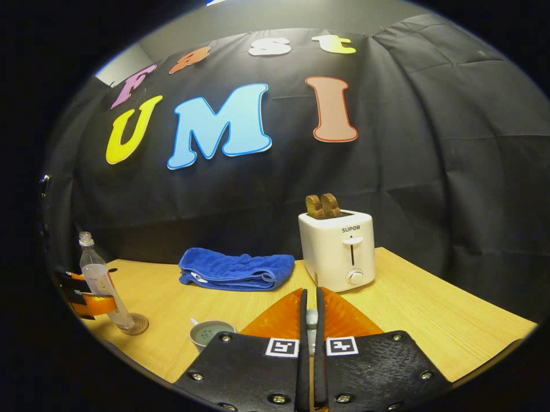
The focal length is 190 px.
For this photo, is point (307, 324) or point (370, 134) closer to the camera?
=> point (307, 324)
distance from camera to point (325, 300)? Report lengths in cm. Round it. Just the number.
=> 11
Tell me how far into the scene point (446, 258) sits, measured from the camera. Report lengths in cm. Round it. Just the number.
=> 36
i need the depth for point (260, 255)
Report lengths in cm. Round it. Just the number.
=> 56
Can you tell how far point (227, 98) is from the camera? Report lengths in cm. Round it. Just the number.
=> 52
